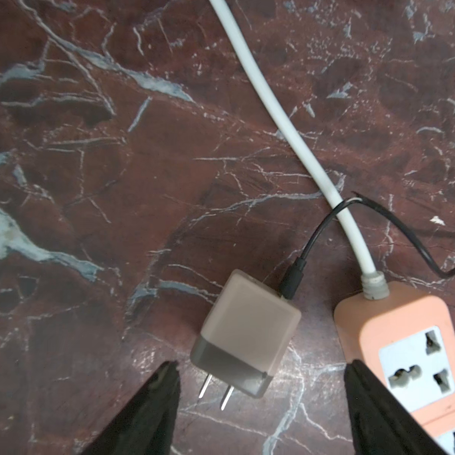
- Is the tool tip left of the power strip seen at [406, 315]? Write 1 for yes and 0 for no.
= 1
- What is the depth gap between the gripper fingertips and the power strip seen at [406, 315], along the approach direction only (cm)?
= 3.1
